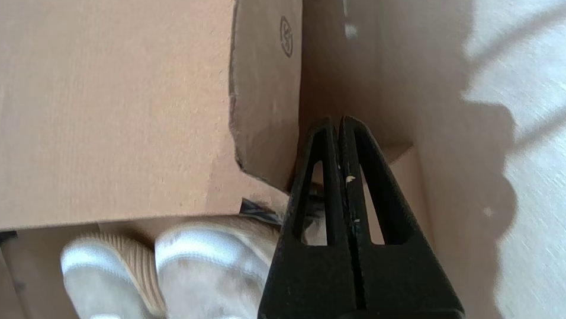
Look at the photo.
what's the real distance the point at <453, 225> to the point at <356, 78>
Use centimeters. 9.0 cm.
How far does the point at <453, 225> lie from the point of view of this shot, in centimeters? 19.1 cm.
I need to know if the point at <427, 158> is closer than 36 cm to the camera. Yes.
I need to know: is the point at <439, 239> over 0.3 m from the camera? No.
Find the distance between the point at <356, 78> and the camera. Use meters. 0.200 m.
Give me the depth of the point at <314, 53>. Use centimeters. 21.0 cm.
